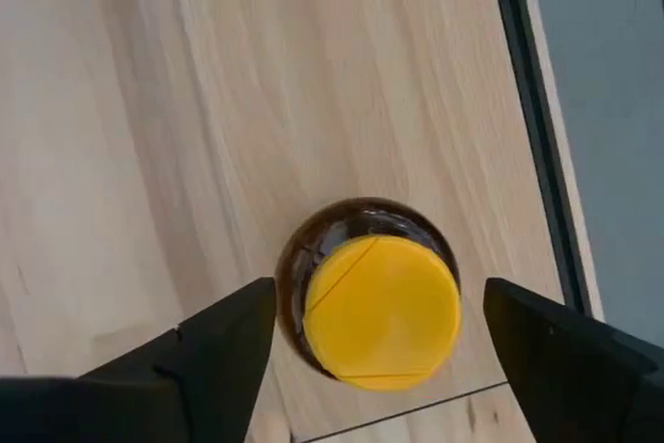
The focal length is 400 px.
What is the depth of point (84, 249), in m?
0.279
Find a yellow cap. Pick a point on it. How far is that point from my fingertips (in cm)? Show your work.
Where the fingertips would meet: pixel (385, 292), depth ≈ 10.9 cm
Yellow cap: pixel (381, 318), depth ≈ 12.2 cm
Forward = object depth - fingertip depth = 12.2 - 10.9 = 1.3 cm
Right of the fingertips ≈ 0.0 cm
Down from the fingertips ≈ 1.0 cm
Distance = sqrt(forward^2 + right^2 + down^2) = sqrt(1.3^2 + 0.0^2 + 1.0^2) = 1.6 cm
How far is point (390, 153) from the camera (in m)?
0.249
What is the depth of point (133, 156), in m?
0.280
